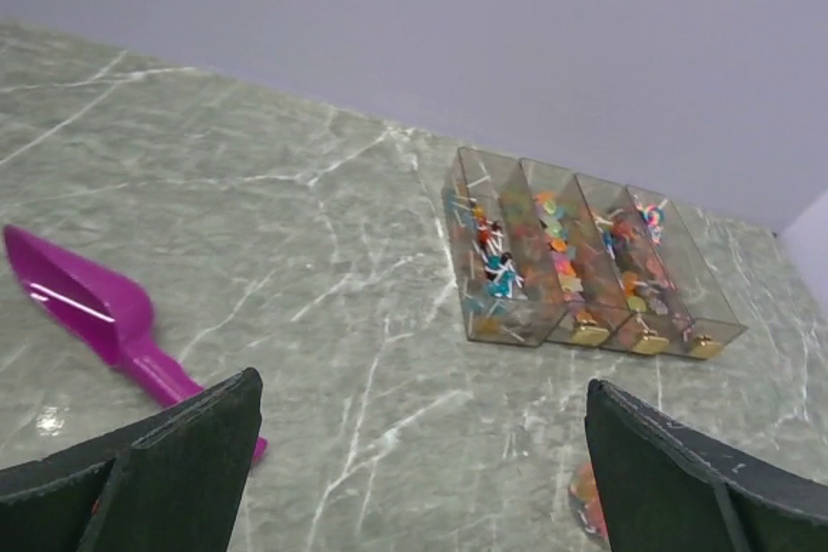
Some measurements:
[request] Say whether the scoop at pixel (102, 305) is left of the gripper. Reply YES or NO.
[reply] YES
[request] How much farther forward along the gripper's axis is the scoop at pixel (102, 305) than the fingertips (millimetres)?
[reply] 153mm
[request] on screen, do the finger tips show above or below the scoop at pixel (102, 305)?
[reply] below
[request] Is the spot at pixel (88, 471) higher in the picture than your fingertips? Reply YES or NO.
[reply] NO
